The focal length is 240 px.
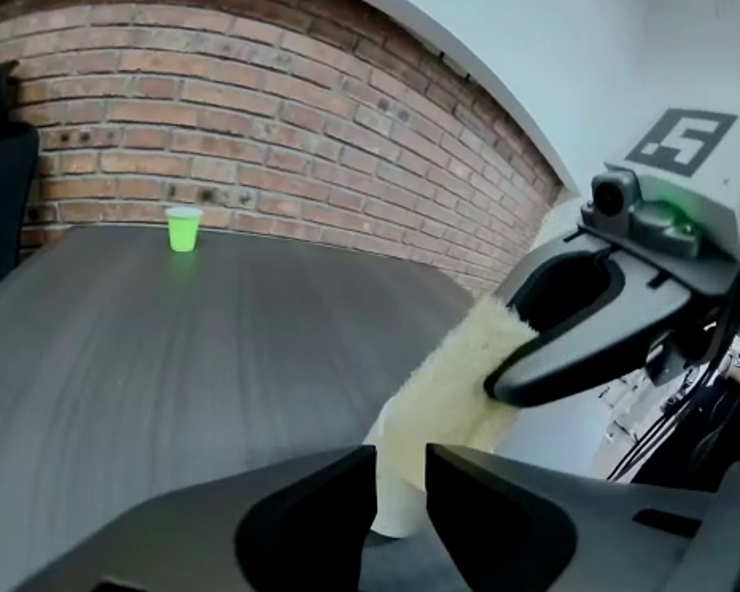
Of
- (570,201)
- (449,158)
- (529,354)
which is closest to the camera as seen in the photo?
(529,354)

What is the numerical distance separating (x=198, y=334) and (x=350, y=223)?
24.20 inches

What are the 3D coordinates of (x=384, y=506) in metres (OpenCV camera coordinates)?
(0.005, 0.139, 0.124)

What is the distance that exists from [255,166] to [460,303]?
0.710m

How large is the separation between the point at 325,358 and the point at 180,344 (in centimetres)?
18.5

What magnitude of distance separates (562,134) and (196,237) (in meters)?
1.386

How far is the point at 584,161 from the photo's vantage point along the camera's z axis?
3.028 feet

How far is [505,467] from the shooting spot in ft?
0.183

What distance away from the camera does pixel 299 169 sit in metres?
0.654

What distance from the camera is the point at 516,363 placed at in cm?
9.3

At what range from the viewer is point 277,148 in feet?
1.971

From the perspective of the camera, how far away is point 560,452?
9.84 inches

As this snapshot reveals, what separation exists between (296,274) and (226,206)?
31.4 cm

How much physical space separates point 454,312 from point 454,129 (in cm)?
67.0

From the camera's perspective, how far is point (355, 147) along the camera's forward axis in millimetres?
683

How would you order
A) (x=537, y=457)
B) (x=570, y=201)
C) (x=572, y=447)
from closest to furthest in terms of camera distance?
(x=537, y=457)
(x=572, y=447)
(x=570, y=201)

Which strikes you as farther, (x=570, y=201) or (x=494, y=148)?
(x=570, y=201)

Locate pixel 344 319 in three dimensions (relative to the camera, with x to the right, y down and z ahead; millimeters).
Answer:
(-45, 40, 427)

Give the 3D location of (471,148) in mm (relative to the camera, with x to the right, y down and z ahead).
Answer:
(377, -590, 837)

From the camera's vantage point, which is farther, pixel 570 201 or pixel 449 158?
pixel 570 201

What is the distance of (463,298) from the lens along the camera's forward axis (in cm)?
79.1

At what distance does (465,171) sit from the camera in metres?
0.877

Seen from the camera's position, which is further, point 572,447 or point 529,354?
point 572,447
